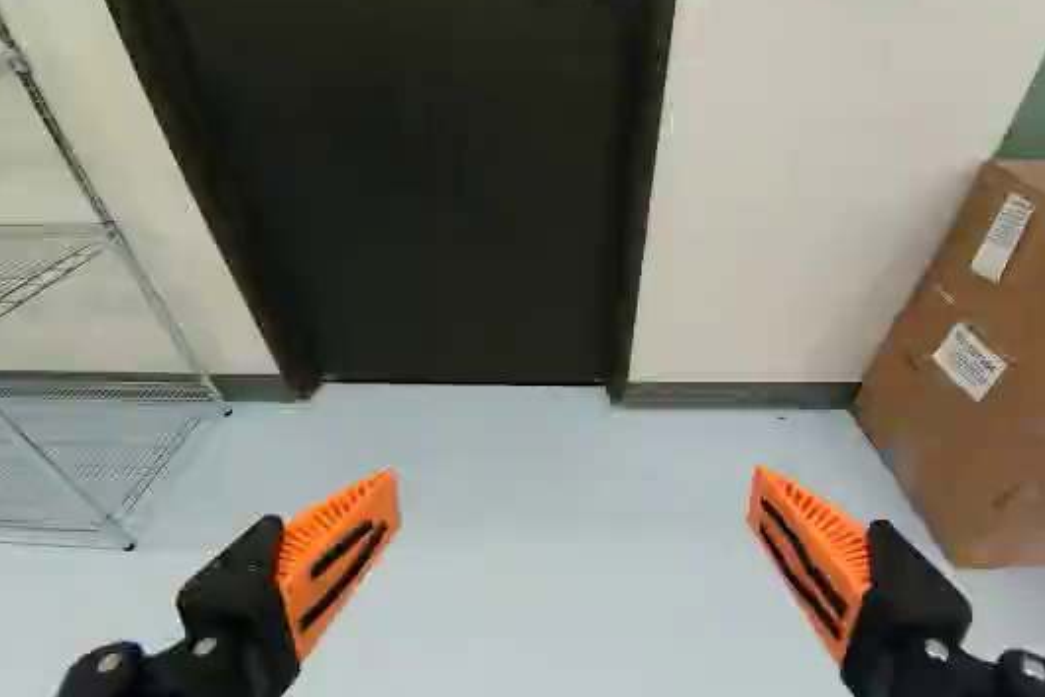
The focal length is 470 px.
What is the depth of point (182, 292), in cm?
116.4
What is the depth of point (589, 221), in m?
1.087
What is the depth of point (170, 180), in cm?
99.3
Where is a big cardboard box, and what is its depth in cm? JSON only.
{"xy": [1016, 398], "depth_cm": 81.6}
